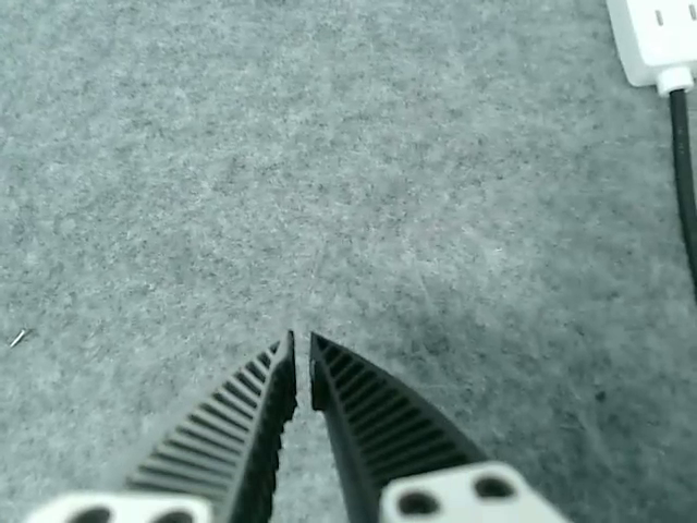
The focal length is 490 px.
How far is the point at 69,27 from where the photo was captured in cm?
19.7

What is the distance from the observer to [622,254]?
15.3 cm

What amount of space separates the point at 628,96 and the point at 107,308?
0.612 feet

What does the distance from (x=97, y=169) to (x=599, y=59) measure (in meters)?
0.179

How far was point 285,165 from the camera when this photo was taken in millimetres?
172

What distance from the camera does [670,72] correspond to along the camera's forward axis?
0.514 ft

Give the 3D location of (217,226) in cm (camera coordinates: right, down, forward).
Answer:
(-4.2, -1.1, 17.0)

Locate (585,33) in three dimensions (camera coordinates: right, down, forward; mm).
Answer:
(83, -76, 167)

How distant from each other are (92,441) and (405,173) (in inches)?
5.23

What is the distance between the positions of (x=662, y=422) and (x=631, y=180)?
0.241 feet

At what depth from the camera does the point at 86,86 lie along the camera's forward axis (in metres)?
0.193

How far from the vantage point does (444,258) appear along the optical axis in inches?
6.16

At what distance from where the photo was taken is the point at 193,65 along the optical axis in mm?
191

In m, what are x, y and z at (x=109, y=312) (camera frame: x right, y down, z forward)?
(-0.078, 0.018, 0.168)

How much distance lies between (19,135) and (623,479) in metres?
0.237

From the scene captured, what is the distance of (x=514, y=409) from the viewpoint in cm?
14.7

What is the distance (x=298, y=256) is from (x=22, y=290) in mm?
98

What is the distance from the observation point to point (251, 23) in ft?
0.633
